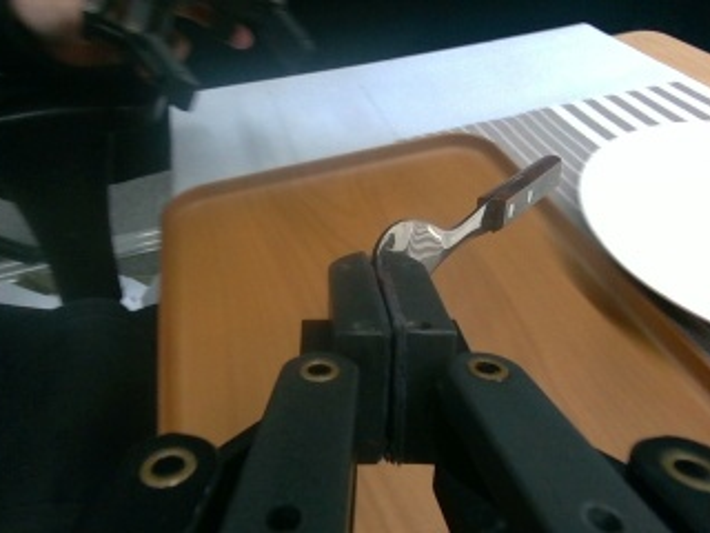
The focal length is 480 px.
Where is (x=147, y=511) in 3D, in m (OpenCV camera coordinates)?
(-0.022, 0.026, 0.050)

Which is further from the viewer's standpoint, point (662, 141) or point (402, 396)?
point (662, 141)

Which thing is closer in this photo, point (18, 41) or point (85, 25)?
point (85, 25)

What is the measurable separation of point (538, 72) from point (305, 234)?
329 millimetres

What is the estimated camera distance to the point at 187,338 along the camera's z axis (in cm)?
27.9

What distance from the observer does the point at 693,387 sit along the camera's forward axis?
0.240 m

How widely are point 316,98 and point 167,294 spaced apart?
0.277 metres

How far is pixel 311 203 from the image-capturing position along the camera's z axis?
14.38 inches

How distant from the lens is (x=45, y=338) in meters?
0.281

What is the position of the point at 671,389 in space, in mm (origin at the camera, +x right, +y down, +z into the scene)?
(153, 60, 241)

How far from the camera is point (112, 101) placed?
1.226ft

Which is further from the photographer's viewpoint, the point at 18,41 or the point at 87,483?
the point at 18,41

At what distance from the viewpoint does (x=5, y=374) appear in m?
0.270

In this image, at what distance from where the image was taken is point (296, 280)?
30.8 centimetres

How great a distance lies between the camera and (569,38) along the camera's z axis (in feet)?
1.826

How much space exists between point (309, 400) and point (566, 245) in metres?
0.290

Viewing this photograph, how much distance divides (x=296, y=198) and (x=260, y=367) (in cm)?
15.2
